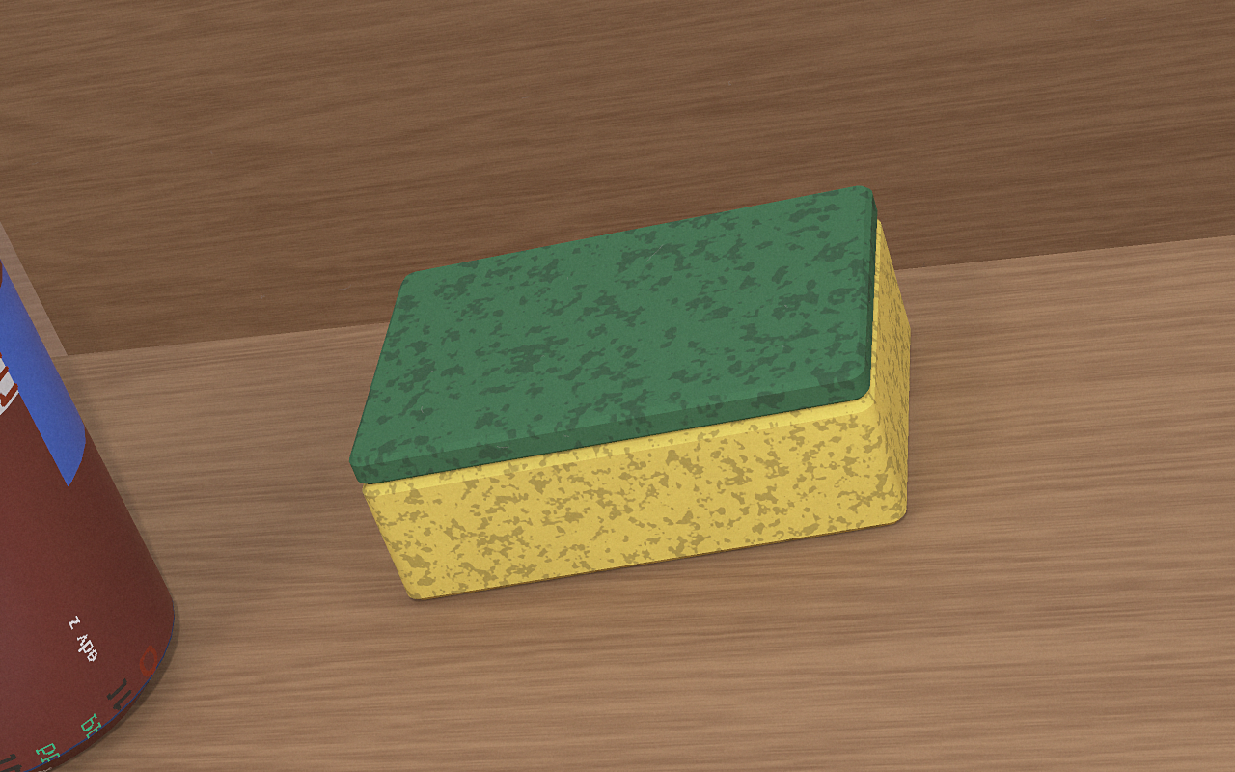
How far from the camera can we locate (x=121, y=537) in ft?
1.55

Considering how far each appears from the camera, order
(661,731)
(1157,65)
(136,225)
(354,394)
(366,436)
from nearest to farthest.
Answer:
(661,731)
(366,436)
(354,394)
(1157,65)
(136,225)

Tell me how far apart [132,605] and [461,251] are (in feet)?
1.37

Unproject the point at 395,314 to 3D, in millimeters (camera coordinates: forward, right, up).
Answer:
(500, -42, 14)

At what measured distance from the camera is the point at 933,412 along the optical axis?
1.590 feet

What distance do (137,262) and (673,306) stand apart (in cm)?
48.2

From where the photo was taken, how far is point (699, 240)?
0.49 meters

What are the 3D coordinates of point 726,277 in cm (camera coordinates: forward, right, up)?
(47.7, 2.0, 2.0)

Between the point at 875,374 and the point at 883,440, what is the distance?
0.01m

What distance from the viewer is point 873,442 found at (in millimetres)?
449

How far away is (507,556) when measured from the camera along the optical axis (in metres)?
0.47

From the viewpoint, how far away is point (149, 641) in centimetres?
47.8

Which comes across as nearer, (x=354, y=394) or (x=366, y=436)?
(x=366, y=436)

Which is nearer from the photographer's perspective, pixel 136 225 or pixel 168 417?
pixel 168 417

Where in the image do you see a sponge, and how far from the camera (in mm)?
(641, 398), 454 mm

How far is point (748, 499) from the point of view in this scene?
459 millimetres

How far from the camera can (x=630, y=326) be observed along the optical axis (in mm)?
473
